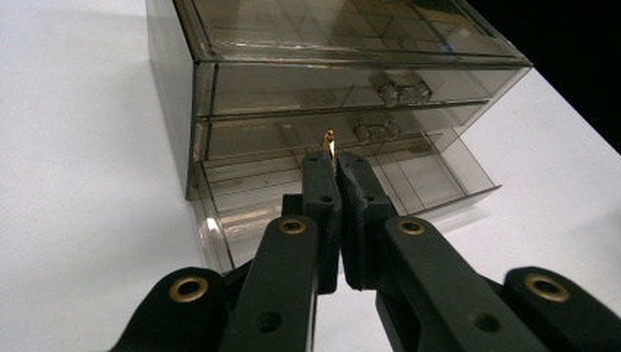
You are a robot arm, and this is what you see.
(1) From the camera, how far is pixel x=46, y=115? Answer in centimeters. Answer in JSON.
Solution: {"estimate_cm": 19.2}
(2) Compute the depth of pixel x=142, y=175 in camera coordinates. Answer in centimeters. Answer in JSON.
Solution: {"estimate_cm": 19.2}
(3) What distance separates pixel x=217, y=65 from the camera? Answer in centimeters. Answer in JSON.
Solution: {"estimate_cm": 11.9}
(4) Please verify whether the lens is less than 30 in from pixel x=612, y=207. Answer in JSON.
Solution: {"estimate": true}
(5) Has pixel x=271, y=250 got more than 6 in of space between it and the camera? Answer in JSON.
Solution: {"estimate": false}
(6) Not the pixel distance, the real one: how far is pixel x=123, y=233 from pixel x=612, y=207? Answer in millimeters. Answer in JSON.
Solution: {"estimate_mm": 485}
